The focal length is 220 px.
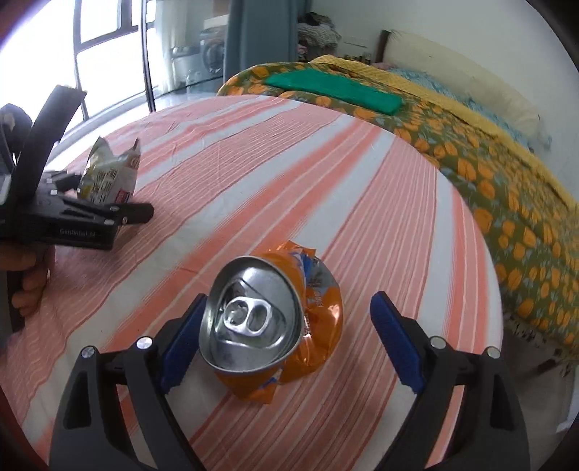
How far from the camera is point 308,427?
8.9cm

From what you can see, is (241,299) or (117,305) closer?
(241,299)

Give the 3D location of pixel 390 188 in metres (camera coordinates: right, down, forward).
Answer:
(0.115, -0.058, 0.233)

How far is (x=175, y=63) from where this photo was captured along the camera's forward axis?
186.2 cm

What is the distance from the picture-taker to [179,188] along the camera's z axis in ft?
0.660

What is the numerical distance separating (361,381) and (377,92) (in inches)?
28.28

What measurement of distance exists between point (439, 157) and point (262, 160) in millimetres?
341

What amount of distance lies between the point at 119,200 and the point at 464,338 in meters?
0.309

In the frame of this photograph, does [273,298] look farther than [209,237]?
No

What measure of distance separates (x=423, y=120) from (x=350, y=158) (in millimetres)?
370

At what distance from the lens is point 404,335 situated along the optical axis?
7.6cm

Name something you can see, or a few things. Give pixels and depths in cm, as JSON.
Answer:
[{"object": "bag", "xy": [108, 174], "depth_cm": 13.4}, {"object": "crushed orange drink can", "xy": [253, 319], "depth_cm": 8.6}]

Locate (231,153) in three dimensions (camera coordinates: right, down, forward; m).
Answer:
(-0.071, -0.103, 0.249)

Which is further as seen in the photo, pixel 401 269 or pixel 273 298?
pixel 401 269

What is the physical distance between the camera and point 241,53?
1211 millimetres

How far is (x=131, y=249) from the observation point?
150mm

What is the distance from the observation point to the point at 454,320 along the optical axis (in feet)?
0.436

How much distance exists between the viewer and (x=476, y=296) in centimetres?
14.7
